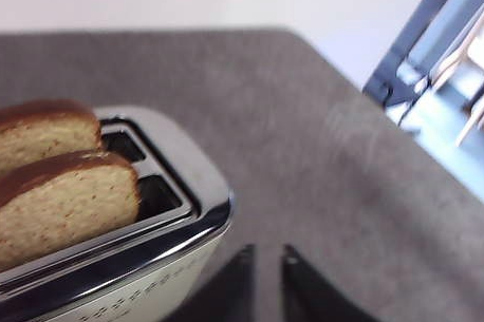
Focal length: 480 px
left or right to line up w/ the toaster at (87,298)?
left
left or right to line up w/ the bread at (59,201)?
left
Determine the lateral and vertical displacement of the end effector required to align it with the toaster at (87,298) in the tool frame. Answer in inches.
4.5 left, 4.5 down
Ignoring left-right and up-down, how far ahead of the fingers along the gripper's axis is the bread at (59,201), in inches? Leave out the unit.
6.6
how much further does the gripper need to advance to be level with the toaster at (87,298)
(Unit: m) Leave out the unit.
0.150
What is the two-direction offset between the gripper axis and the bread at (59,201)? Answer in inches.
5.2 left, 2.2 down
